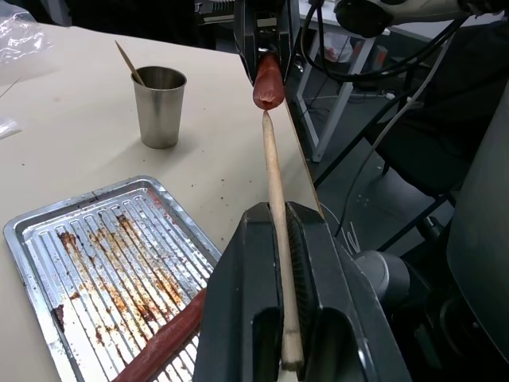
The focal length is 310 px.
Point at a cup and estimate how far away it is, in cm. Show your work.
Pixel: (158, 106)
Endpoints: (159, 67), (159, 148)
Apparent span = 148 − 67 = 81 px
Physical span ≈ 10.2 cm
Distance = focal length × physical span / apparent span = 310 × 10.2 / 81 = 39.0 cm
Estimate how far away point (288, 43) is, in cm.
19.9
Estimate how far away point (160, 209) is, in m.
0.315
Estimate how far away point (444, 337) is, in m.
0.326
